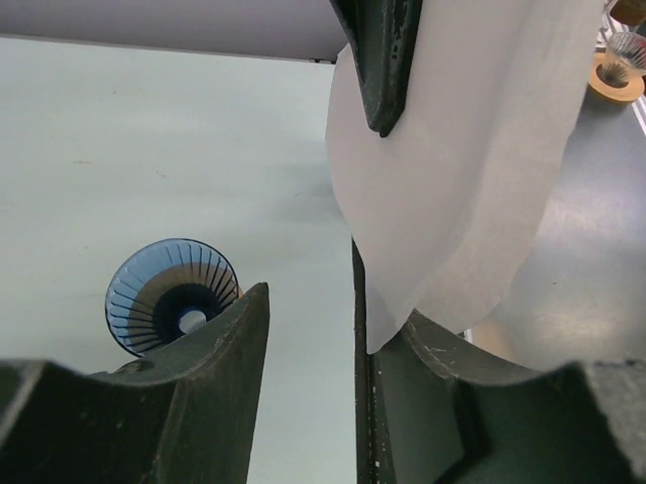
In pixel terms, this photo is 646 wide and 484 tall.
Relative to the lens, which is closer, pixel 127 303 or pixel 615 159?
pixel 127 303

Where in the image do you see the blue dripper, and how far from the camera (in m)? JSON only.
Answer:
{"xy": [172, 297], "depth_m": 0.348}

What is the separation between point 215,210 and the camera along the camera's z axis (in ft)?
1.802

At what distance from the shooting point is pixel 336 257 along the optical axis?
53.5cm

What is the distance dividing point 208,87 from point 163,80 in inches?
3.00

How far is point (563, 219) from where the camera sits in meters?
0.597

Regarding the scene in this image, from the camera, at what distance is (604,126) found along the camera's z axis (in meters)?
0.694

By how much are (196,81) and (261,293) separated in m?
0.627

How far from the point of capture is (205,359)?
80mm

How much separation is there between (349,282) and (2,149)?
1.743ft

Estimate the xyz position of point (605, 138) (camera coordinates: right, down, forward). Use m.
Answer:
(0.487, -0.186, 0.682)

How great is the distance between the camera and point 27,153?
0.562 metres

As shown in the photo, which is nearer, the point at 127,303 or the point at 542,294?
the point at 127,303

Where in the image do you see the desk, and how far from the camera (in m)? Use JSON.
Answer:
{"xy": [121, 151], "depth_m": 0.578}

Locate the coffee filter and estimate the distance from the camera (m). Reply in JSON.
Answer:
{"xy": [464, 151], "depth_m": 0.096}

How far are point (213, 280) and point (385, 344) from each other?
9.58 inches

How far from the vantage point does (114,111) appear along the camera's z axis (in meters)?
0.611

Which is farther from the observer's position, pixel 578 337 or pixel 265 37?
pixel 265 37

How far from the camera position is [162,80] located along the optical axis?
64.9 centimetres

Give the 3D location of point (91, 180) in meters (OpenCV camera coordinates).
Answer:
(-0.332, -0.090, 0.552)
